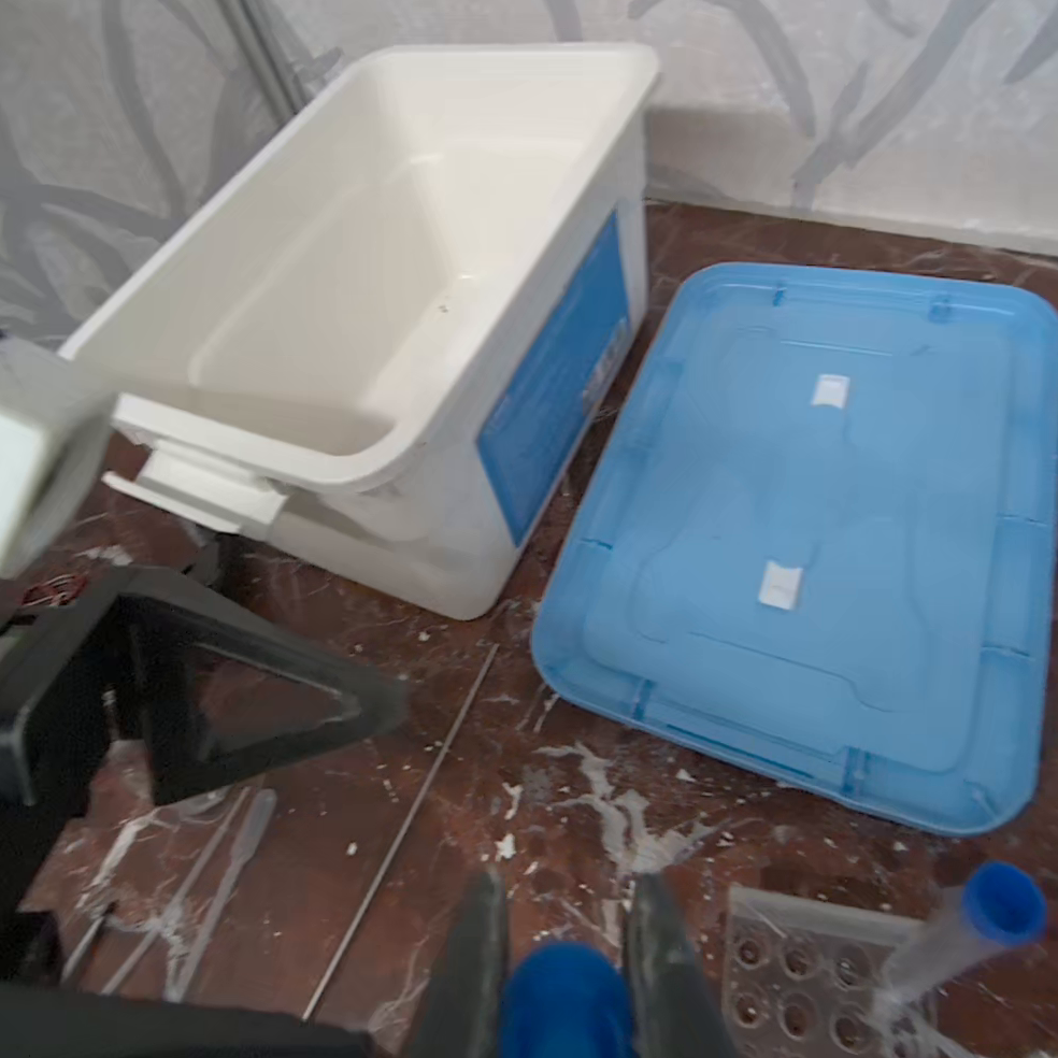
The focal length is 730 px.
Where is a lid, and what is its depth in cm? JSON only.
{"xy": [794, 608], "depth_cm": 39.4}
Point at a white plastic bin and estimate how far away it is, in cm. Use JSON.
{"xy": [363, 347], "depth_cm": 55.4}
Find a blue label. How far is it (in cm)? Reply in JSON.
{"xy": [535, 424], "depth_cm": 42.0}
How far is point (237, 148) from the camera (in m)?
0.824
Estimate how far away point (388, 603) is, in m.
0.462
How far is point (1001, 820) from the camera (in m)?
0.308
